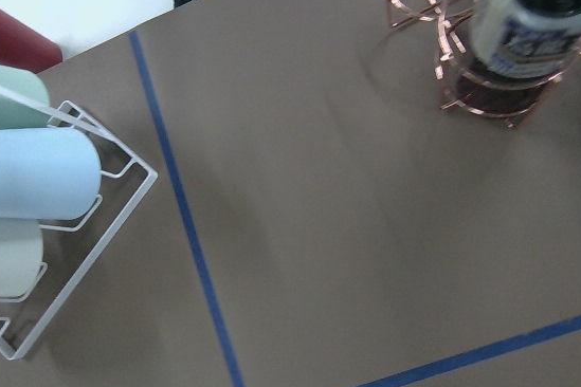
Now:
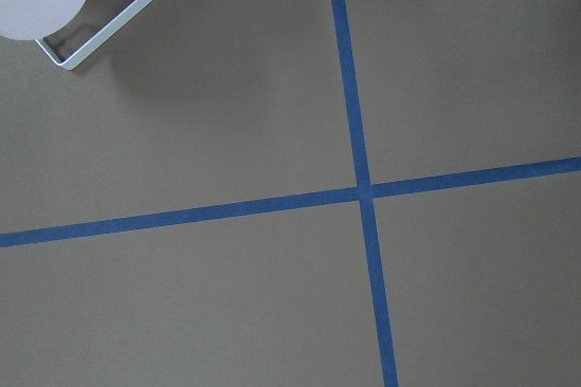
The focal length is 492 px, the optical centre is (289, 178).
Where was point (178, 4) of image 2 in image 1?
[89, 292]
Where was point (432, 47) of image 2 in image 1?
[281, 290]
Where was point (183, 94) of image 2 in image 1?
[102, 364]
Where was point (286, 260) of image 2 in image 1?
out of view
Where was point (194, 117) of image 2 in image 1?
[111, 382]
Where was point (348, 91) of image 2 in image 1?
[223, 340]
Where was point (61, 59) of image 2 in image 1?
[14, 350]
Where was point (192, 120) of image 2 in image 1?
[110, 384]
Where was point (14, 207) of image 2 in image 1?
out of view
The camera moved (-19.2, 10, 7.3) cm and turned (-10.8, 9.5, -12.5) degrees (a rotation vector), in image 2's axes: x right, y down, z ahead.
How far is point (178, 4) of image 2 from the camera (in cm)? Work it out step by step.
In image 1: (89, 292)
Lens distortion: small
With the camera's turn undone = (89, 292) rotated by (10.8, -9.5, 12.5) degrees = (-21, 146)
Disparity in x = -21 - 178 = -199 px
Pixels from centre = -21 - 289 = -310 px
Depth = (focal length * move right - pixels from centre * move ahead) / disparity = (492 * (-19.2) - (-310) * 7.3) / (-199) = (-9446.4 - (-2263)) / (-199) = -7183.4 / (-199) = 36.1 cm
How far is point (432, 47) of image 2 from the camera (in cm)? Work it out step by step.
In image 1: (281, 290)
Lens distortion: small
With the camera's turn undone = (281, 290) rotated by (10.8, -9.5, 12.5) degrees = (186, 184)
Disparity in x = 186 - 432 = -246 px
Pixels from centre = 186 - 289 = -103 px
Depth = (focal length * move right - pixels from centre * move ahead) / disparity = (492 * (-19.2) - (-103) * 7.3) / (-246) = (-9446.4 - (-751.9)) / (-246) = -8694.5 / (-246) = 35.3 cm
